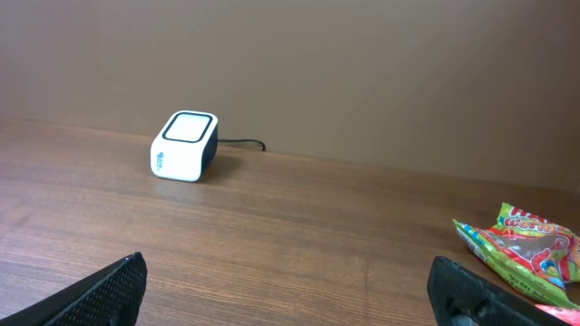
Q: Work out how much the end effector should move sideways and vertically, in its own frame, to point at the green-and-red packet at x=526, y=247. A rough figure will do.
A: Right by 291 millimeters, down by 172 millimeters
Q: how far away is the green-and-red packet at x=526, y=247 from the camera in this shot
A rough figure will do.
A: ~355 millimeters
